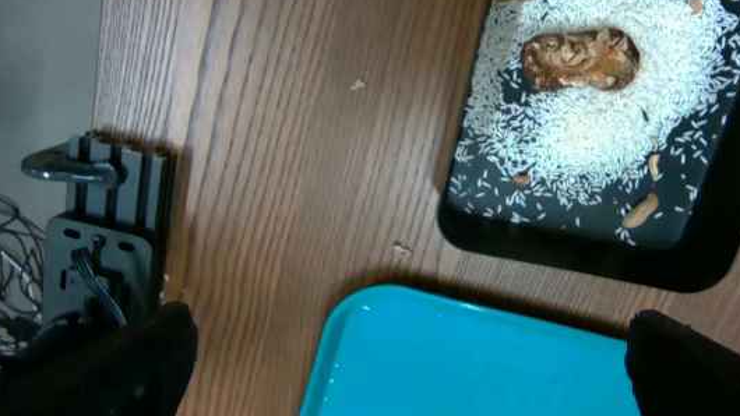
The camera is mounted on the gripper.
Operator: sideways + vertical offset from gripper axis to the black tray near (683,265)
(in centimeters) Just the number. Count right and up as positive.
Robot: [18.3, -12.2]
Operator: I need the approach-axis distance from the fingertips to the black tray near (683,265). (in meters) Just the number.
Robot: 0.175
